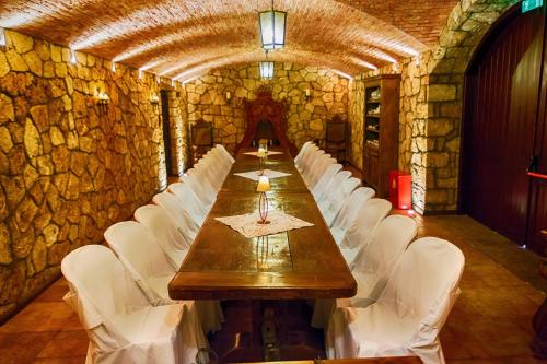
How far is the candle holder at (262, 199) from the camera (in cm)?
295.3
